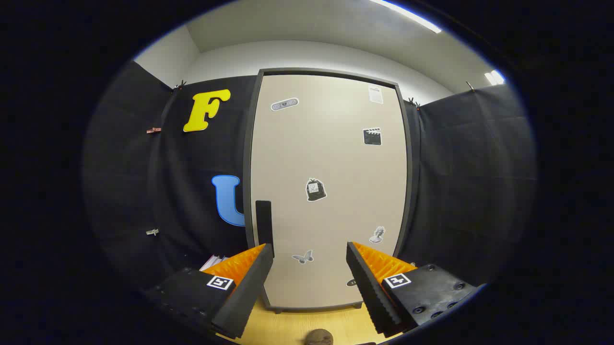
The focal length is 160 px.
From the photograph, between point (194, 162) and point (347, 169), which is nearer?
point (347, 169)

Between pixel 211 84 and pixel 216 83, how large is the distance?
0.118ft

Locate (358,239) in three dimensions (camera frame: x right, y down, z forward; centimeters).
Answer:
(11.2, 16.5, 33.4)

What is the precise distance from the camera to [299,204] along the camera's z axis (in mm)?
316

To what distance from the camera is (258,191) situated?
1.003 ft

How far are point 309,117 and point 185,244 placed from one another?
1.02 meters

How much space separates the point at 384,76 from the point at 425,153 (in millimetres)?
786

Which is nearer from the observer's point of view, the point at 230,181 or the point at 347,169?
the point at 347,169

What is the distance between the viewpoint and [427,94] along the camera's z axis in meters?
1.01

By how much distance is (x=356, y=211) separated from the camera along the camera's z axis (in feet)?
1.09

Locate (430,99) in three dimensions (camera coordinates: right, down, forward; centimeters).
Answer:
(116.2, -88.6, 100.8)

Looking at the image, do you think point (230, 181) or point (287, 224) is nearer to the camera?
point (287, 224)

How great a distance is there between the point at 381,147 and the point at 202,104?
37.42 inches

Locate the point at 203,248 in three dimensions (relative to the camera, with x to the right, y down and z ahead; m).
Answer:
(-0.627, 0.467, 0.664)

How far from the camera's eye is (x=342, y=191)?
32.6cm

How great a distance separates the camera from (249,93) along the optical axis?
27.84 inches

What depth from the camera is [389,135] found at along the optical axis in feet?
1.11

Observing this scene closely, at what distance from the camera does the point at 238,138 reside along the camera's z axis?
0.71 metres

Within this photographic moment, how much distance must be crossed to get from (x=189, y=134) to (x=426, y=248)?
1.72 metres

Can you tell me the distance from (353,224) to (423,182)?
92.1cm

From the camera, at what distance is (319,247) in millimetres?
324
